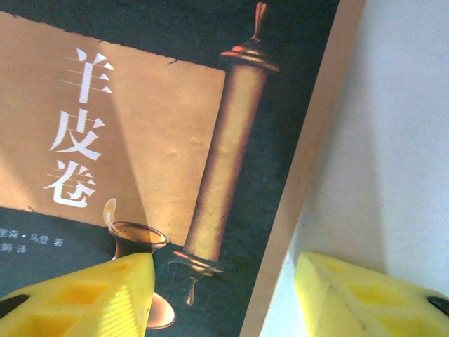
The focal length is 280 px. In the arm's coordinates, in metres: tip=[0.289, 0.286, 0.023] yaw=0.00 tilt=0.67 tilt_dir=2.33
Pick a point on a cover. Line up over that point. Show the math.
Cover: pixel (141, 140)
Going straight down, the gripper lands at: (227, 267)
Error right in the image ≈ -0.019 m
Error up in the image ≈ 0.042 m
Image right, in the arm's axes = (cos(yaw), sin(yaw)) = (cos(0.00), sin(0.00)) = (1.000, 0.000)
Image up, in the arm's axes = (-sin(yaw), cos(yaw)) = (0.000, 1.000)
Move = error right × image right + error up × image up = -0.019 × (1.000, 0.000) + 0.042 × (0.000, 1.000) = (-0.019, 0.042) m
Target = tip + move = (0.289, 0.286) + (-0.019, 0.042) = (0.270, 0.328) m
Distance to move = √((-0.019)² + 0.042²) = 0.046 m
Lined up already (within 0.02 m)? 0.046 ≥ 0.02, so no
